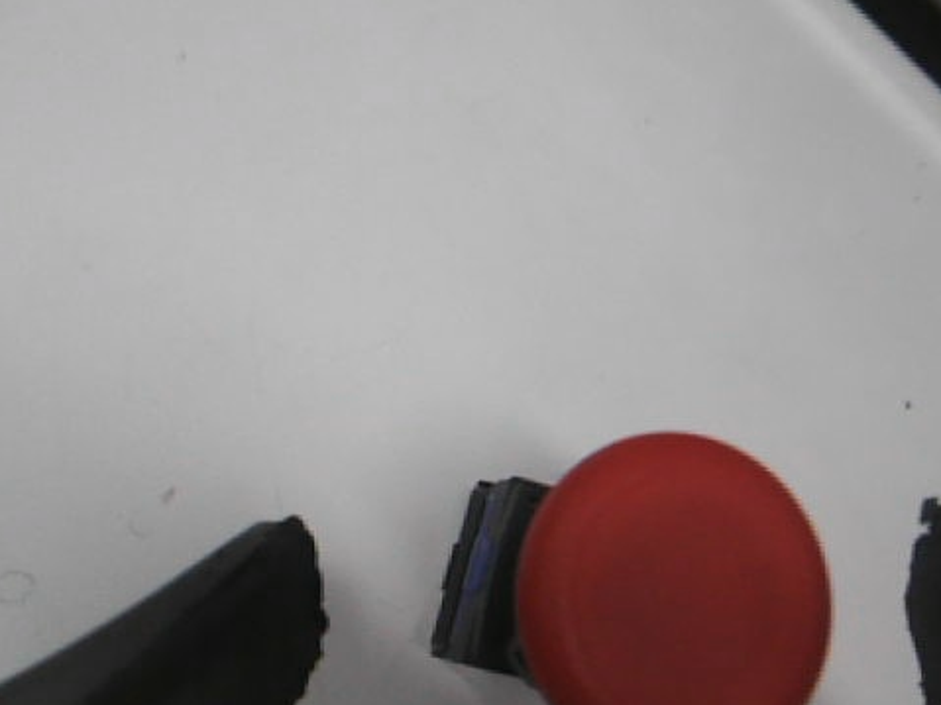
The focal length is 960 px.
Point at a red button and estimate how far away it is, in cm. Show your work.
Pixel: (676, 596)
Edge pixels: (519, 604), (830, 604)
Apparent size = 830 - 519 = 311 px
Actual size ≈ 3.7 cm
Distance from the camera = focal length * actual size / apparent size = 960 * 3.7 / 311 = 11.4 cm
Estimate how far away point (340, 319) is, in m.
0.180
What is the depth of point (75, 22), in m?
0.179
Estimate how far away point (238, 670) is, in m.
0.096
